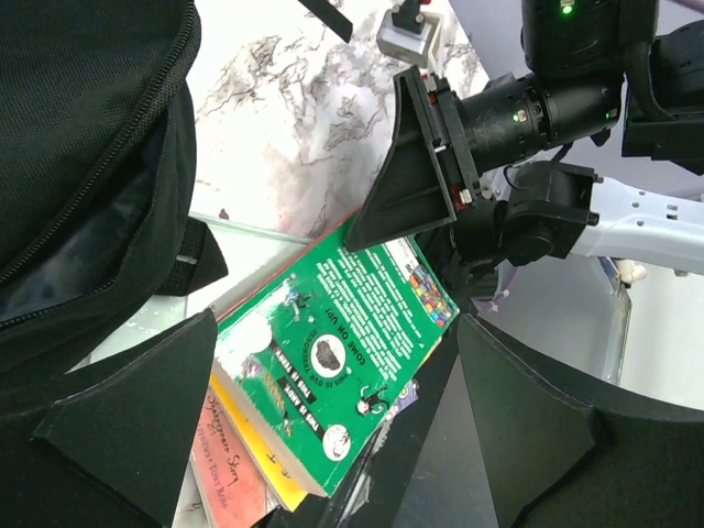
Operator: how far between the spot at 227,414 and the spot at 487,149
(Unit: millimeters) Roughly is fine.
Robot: 243 millimeters.
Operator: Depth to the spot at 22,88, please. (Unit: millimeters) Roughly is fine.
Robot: 150 millimeters.
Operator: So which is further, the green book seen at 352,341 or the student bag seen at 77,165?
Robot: The green book.
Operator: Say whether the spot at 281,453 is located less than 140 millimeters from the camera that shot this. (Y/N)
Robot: N.
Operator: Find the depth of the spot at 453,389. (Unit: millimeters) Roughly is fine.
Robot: 471 millimeters.
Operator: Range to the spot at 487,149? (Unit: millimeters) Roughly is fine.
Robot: 294 millimeters.
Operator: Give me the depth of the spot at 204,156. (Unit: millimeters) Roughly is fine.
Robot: 308 millimeters.
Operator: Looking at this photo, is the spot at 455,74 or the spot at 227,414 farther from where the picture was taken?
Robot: The spot at 455,74.
